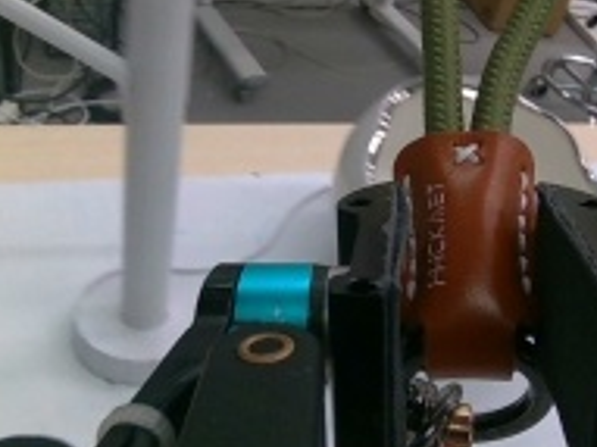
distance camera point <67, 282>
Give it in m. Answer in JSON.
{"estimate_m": 0.344}

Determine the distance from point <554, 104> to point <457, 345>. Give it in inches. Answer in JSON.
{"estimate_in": 76.5}

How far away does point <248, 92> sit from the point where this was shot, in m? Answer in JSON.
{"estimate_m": 1.707}

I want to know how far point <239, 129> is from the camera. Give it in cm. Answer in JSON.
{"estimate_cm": 49.6}

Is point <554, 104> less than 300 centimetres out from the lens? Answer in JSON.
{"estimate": true}

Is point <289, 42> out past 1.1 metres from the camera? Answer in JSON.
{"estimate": true}

